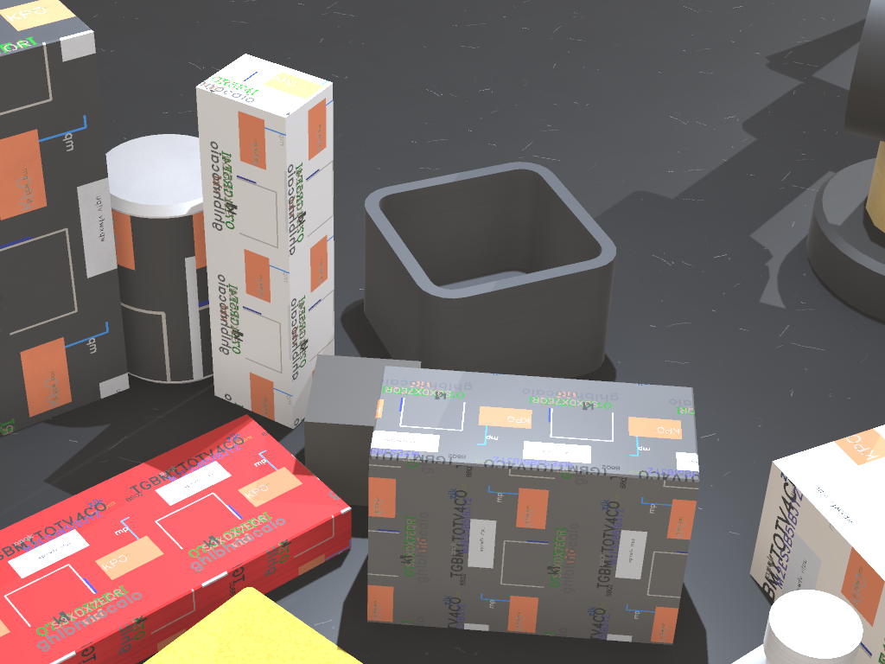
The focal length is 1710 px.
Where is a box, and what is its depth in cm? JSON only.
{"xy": [268, 232], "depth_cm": 79.2}
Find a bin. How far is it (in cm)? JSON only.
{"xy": [483, 248], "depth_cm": 95.5}
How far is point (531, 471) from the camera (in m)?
0.69
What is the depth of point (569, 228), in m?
0.91
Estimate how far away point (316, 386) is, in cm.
80.7
